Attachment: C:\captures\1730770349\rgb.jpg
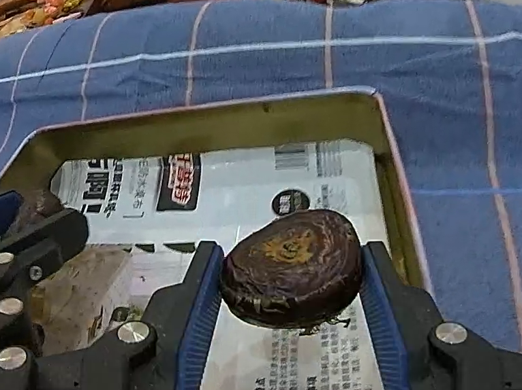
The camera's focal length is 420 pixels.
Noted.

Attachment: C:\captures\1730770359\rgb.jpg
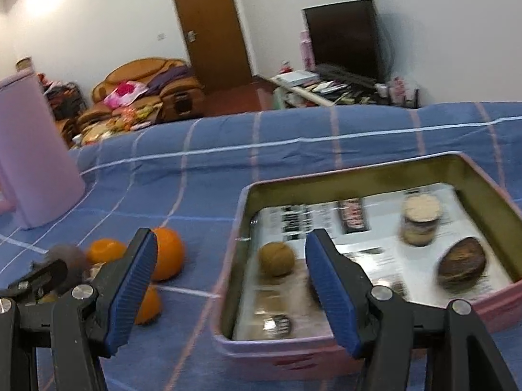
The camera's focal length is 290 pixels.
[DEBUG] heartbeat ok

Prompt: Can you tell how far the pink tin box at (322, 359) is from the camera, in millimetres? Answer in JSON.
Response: {"estimate_mm": 113}

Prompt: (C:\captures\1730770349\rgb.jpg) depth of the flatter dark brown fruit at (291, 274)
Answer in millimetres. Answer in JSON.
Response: {"estimate_mm": 104}

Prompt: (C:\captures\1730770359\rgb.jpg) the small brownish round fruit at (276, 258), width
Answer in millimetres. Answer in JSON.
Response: {"estimate_mm": 27}

